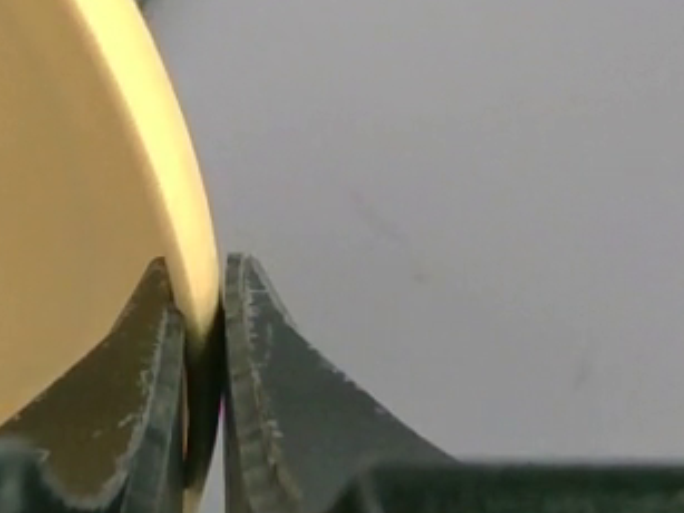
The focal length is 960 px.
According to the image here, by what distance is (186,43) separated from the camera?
63.7 cm

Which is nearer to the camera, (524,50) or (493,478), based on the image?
(493,478)

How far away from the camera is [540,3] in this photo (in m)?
0.469

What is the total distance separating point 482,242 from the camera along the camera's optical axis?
50.4cm

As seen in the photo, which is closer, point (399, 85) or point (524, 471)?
point (524, 471)

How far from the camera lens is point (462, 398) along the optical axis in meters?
0.522

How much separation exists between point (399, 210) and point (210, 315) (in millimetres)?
420

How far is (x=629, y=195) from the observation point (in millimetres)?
452

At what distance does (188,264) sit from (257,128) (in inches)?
19.36

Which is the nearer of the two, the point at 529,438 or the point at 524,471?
the point at 524,471

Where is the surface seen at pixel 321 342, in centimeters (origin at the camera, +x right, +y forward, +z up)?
(-1.4, 57.9, -4.9)

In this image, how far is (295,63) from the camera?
22.63 inches

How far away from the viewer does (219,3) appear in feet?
2.009

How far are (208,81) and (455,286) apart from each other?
225 mm

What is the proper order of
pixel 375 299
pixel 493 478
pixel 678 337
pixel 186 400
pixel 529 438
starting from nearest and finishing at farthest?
pixel 493 478
pixel 186 400
pixel 678 337
pixel 529 438
pixel 375 299

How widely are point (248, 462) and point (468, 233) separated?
1.447ft

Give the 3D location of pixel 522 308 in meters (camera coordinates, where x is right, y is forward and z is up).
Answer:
(0.087, 0.494, -0.024)

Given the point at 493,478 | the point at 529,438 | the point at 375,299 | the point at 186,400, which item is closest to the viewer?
the point at 493,478

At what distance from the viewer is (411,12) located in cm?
51.7

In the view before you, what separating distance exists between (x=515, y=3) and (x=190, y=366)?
0.415 meters

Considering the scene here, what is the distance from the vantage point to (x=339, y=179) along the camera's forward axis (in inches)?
22.08

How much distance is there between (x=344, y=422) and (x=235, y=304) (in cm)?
3.7

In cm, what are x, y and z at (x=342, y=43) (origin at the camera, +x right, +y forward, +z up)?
(-0.1, 54.9, 12.3)
